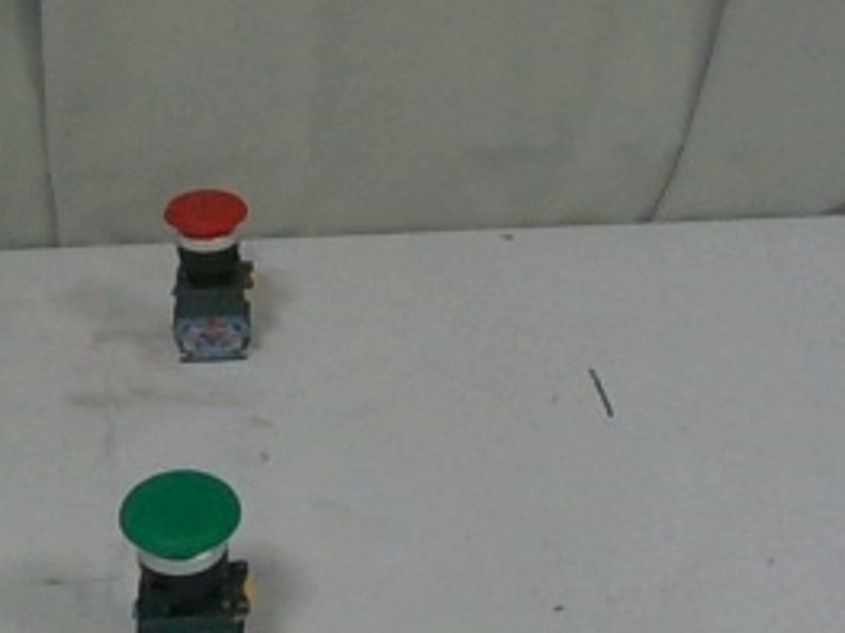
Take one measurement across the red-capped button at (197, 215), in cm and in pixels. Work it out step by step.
Actual span ≈ 3.7 cm
Endpoints: (165, 215), (245, 215)
Span in pixels = 245 - 165 = 80 px
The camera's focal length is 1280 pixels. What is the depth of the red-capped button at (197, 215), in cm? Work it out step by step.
Depth = focal length * actual span / span in pixels = 1280 * 3.7 / 80 = 59.2 cm
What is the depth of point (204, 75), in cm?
63.9
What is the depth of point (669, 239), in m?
0.70
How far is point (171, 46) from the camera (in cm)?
62.8
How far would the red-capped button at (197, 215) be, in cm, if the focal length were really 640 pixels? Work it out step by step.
Depth = focal length * actual span / span in pixels = 640 * 3.7 / 80 = 29.6 cm
